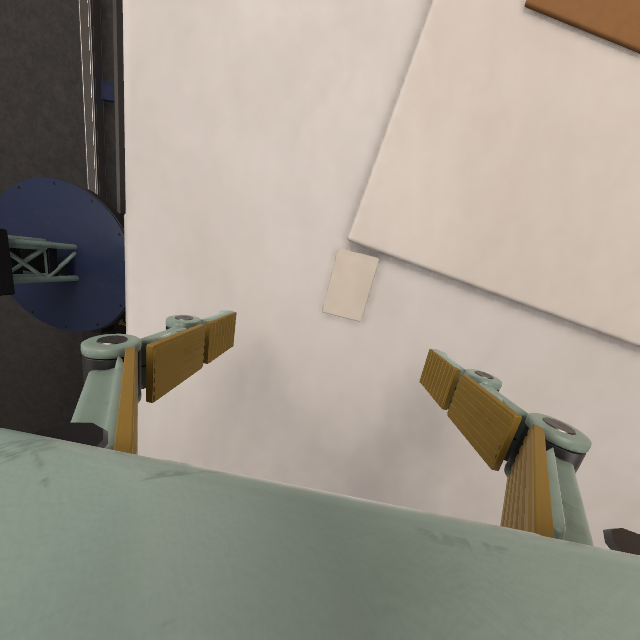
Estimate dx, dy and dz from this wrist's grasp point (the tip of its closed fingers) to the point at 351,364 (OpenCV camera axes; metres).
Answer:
(0.029, 0.027, 0.064)

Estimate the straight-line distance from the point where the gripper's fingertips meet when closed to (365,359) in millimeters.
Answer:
79

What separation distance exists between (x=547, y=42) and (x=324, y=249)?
0.796 feet

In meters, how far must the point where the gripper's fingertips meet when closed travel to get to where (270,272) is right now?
0.107

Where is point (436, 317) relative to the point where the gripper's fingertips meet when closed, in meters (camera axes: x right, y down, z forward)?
(0.119, -0.027, 0.047)

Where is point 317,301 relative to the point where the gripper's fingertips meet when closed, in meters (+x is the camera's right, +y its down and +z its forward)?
(-0.011, -0.045, 0.050)

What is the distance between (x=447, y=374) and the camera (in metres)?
0.163

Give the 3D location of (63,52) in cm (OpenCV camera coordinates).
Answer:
(-95.0, -99.0, 83.5)

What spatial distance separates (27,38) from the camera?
2.726 ft

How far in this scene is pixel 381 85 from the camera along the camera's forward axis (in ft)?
0.664

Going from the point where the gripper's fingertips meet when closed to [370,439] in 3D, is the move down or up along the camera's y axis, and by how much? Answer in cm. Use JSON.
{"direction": "down", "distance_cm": 12.5}

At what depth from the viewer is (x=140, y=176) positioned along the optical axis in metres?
0.229

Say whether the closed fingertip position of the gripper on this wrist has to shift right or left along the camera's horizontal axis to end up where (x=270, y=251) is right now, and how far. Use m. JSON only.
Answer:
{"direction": "left", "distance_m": 0.060}

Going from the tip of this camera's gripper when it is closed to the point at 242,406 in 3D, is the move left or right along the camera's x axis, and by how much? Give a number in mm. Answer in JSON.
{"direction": "left", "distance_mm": 105}

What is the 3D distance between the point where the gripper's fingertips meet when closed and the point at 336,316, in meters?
0.060

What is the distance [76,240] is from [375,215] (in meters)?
0.991

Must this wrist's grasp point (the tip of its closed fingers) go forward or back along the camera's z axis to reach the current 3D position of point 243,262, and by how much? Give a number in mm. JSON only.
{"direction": "forward", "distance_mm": 44}

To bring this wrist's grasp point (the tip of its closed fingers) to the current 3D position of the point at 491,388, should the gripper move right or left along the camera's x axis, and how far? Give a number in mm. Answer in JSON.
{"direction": "right", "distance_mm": 97}

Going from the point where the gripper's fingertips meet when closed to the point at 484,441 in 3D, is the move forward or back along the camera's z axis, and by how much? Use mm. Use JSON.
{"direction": "back", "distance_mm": 78}

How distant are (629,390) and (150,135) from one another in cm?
57.6
